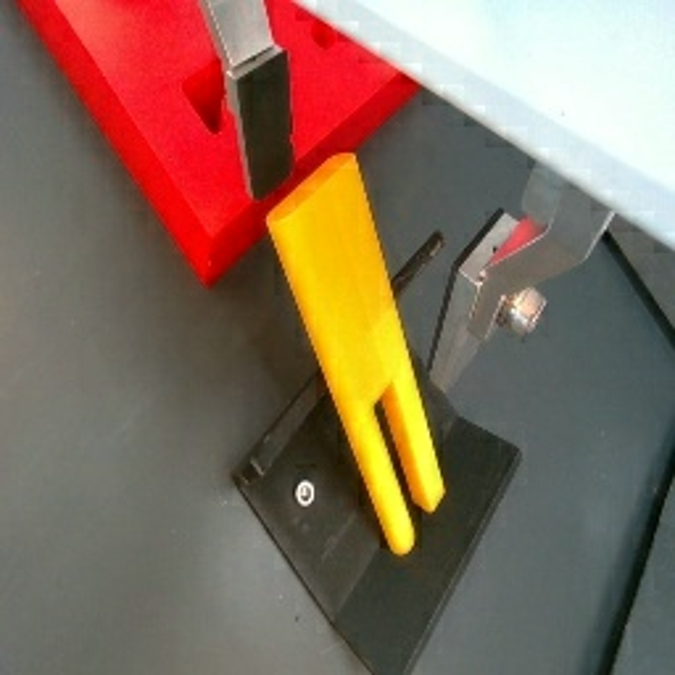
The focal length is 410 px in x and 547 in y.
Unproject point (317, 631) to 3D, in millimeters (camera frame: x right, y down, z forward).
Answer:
(-6, 114, 211)

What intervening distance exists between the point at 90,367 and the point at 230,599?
0.364 feet

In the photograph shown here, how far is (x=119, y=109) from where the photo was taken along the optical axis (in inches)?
7.58

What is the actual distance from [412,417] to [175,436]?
0.393 feet

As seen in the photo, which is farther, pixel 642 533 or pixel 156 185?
pixel 642 533

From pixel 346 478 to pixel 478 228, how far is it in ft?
0.584

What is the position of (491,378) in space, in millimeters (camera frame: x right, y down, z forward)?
(111, 21, 282)

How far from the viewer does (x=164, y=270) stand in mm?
226

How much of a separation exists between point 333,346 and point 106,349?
12.4 cm

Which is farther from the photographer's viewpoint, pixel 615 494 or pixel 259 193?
pixel 615 494

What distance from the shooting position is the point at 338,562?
0.215m

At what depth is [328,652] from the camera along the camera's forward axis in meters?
0.210

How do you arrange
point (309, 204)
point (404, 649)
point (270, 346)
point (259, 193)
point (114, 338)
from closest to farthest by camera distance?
point (309, 204) → point (259, 193) → point (404, 649) → point (114, 338) → point (270, 346)

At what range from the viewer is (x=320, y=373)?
0.181 m

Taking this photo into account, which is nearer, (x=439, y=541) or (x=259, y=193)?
(x=259, y=193)

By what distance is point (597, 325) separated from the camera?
1.072ft

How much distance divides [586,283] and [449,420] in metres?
0.172

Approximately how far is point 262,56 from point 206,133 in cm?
6.7

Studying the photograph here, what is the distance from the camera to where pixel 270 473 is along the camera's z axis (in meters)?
0.214

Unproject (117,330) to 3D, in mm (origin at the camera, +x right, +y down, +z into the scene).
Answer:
(-110, -2, 211)

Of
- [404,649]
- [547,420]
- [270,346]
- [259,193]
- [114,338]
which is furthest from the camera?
[547,420]

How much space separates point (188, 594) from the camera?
196mm

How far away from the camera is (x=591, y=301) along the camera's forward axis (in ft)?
1.087
